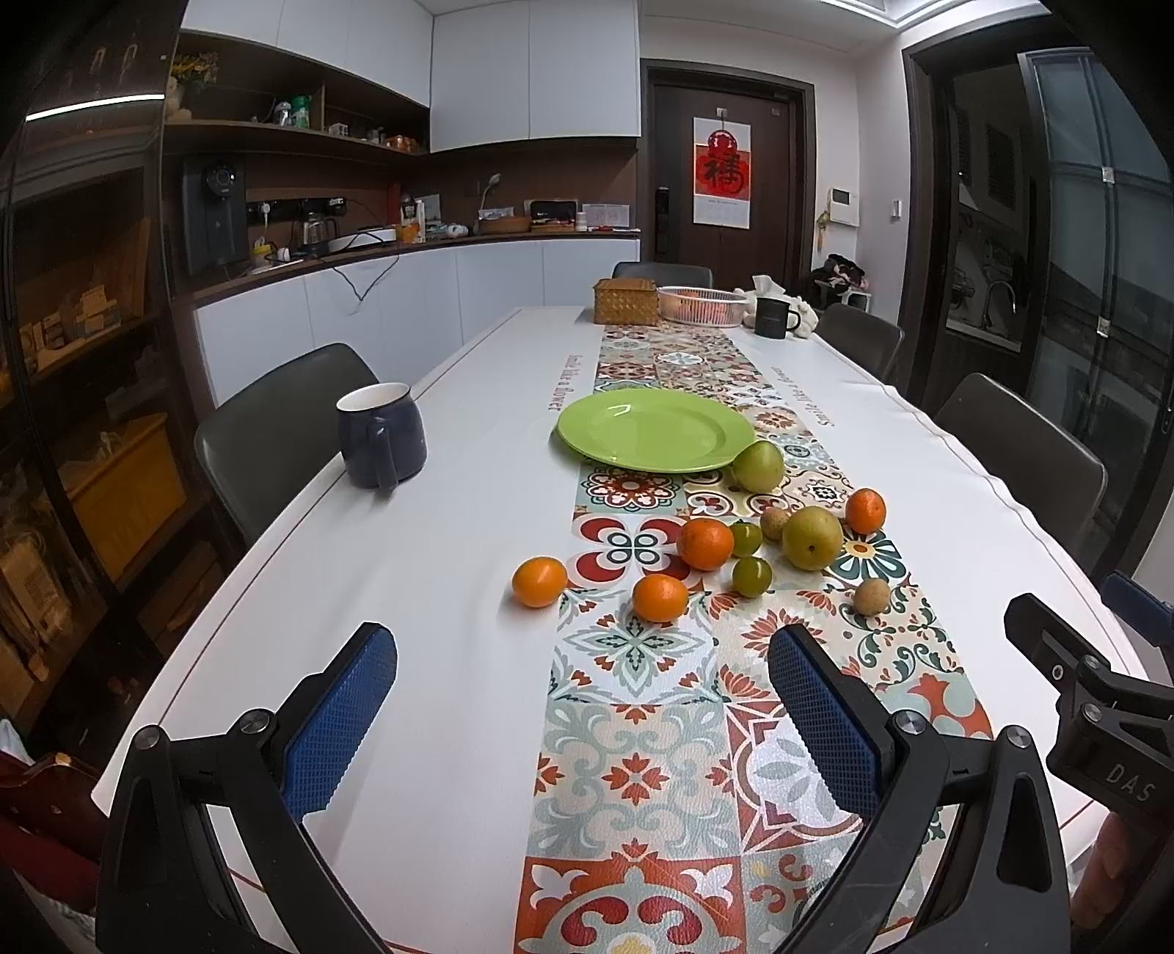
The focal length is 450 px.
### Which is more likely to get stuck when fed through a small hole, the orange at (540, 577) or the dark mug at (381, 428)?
The dark mug.

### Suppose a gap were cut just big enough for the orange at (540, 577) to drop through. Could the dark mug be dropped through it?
No.

